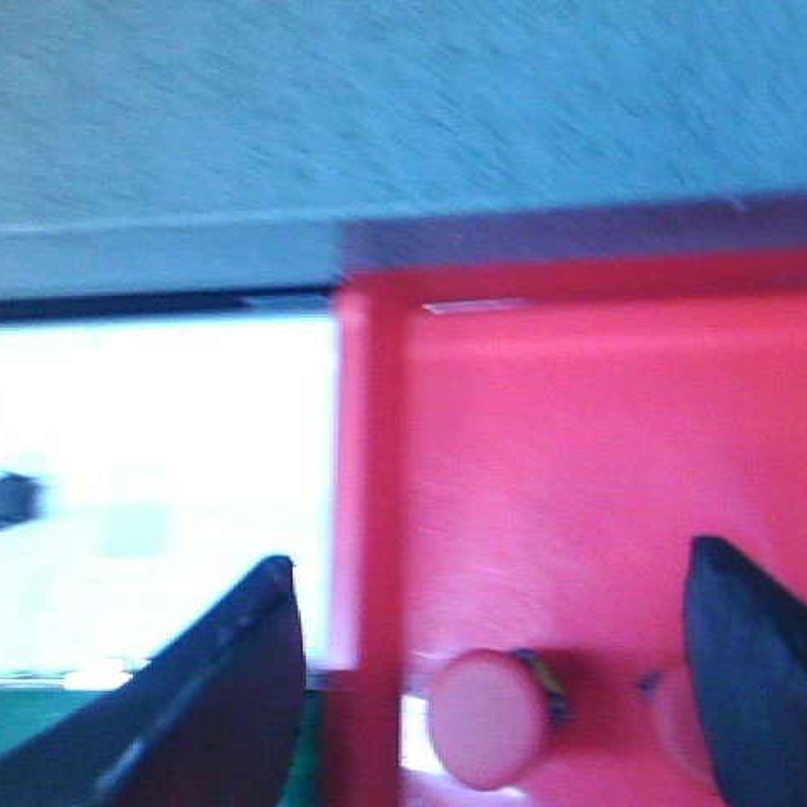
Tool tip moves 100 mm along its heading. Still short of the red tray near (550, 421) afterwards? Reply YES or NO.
YES
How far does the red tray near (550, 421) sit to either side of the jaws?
0.023 m to the right
